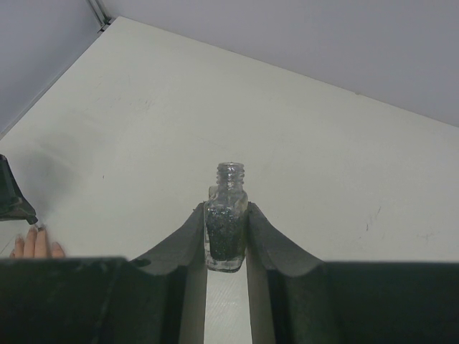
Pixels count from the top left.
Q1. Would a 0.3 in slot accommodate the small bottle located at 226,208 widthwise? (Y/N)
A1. N

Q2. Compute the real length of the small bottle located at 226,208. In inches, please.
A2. 2

